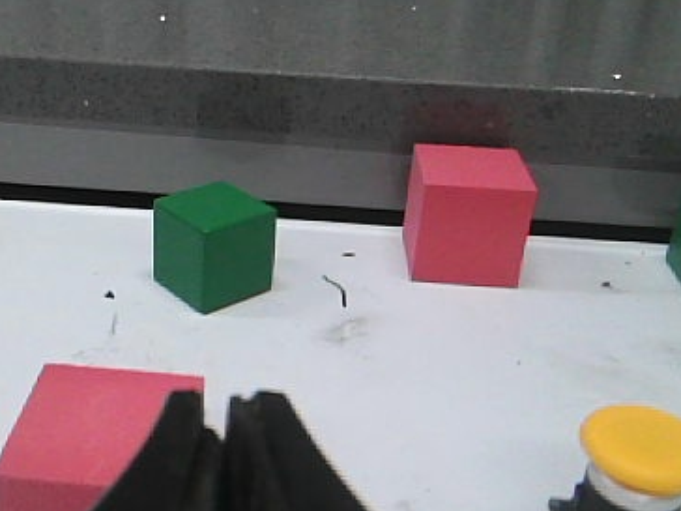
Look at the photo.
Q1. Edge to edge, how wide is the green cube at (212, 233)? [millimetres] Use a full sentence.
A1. To grasp the green cube at (212, 233), the gripper must open about 65 mm.

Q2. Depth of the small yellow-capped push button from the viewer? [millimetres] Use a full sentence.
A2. From where the picture was taken, the small yellow-capped push button is about 283 mm away.

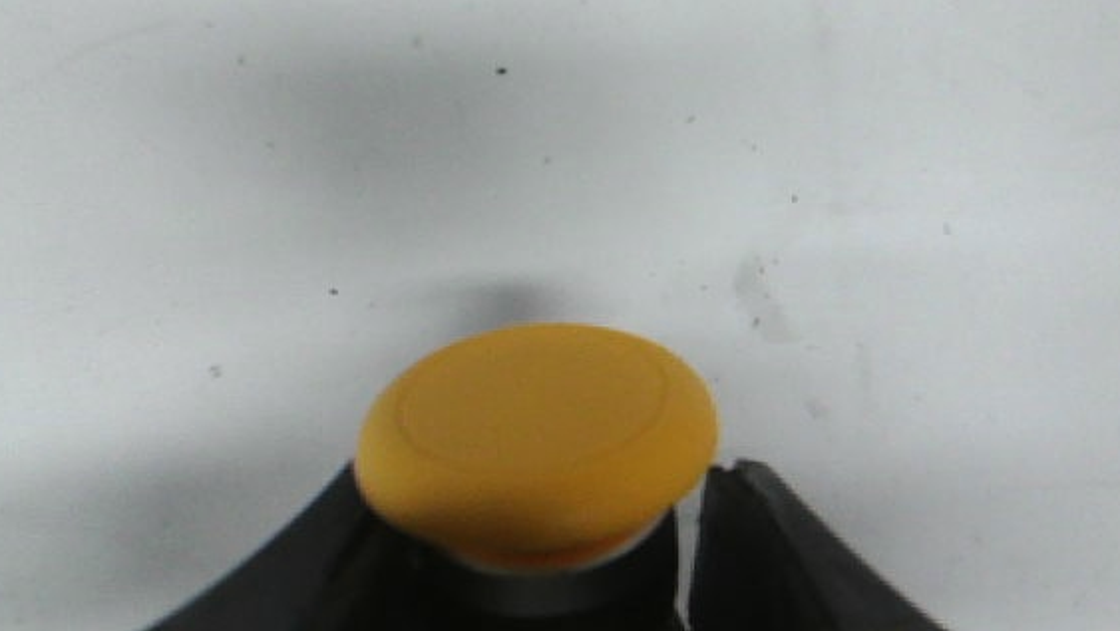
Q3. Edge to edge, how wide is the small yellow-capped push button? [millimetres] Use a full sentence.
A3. To grasp the small yellow-capped push button, the gripper must open about 37 mm.

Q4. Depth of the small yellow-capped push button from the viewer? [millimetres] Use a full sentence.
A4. From where the picture was taken, the small yellow-capped push button is about 99 mm away.

